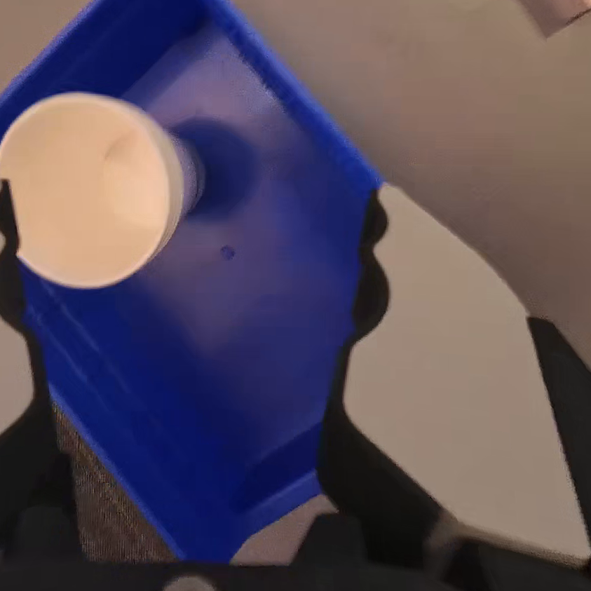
Could you tell me how far apart the spot at column 306, row 134 and the spot at column 409, row 352 really are?
=> 296 millimeters.
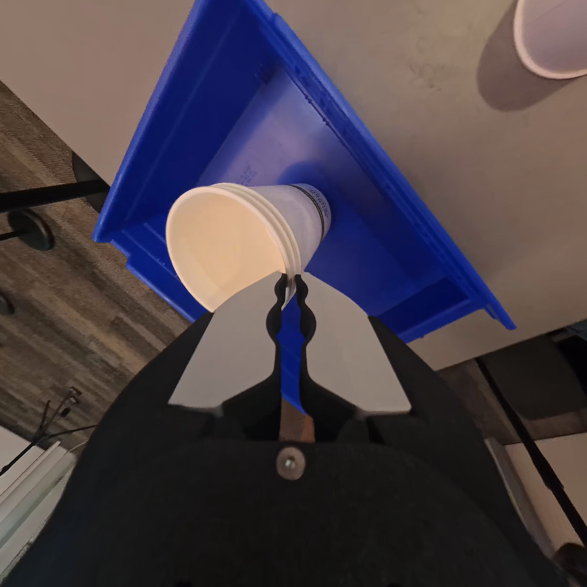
Could you tell me how far apart the spot at column 262, row 255 and the spot at column 426, row 203 really are?
=> 188 millimeters.
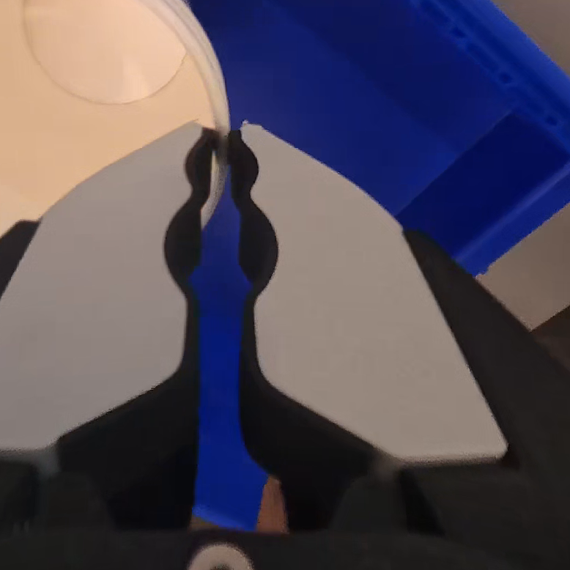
Could you tell me how far apart the spot at column 320, row 149 and the spot at column 436, row 449 really are?
=> 220 millimeters.
